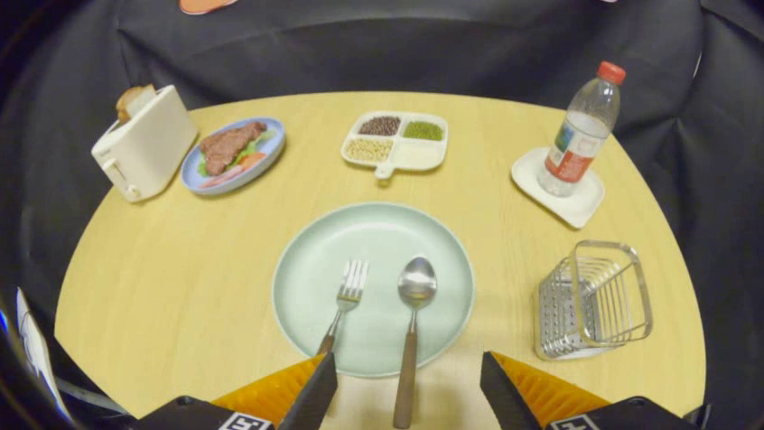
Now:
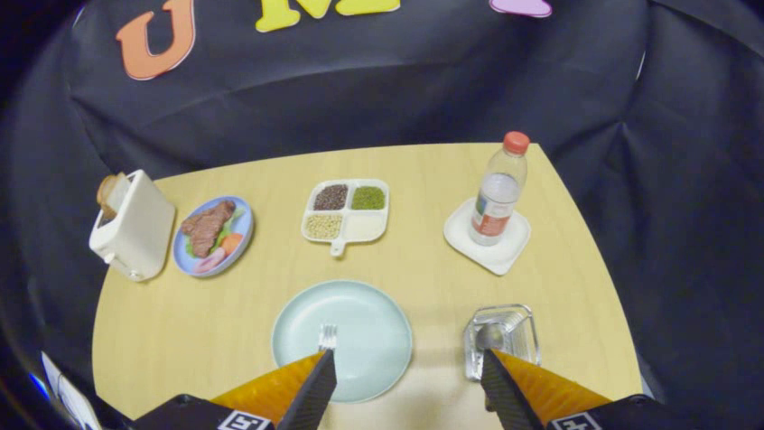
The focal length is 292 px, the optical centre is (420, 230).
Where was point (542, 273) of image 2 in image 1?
[614, 234]
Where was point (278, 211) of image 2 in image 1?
[316, 135]
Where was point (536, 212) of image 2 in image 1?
[608, 176]
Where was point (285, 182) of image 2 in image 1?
[329, 110]
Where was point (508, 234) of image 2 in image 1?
[581, 189]
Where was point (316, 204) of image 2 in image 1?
[362, 130]
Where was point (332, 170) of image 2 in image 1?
[384, 104]
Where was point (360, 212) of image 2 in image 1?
[414, 141]
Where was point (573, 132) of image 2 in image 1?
[630, 120]
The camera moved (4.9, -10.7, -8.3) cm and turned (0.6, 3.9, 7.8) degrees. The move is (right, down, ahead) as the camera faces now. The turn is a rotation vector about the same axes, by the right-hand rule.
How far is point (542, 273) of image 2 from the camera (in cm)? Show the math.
Match in image 1: (614, 234)
Lens distortion: too large to triangulate
Depth by eye ≈ 44.6 cm
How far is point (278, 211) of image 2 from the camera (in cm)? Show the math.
Match in image 1: (316, 135)
Lens distortion: too large to triangulate
Depth by eye ≈ 52.5 cm
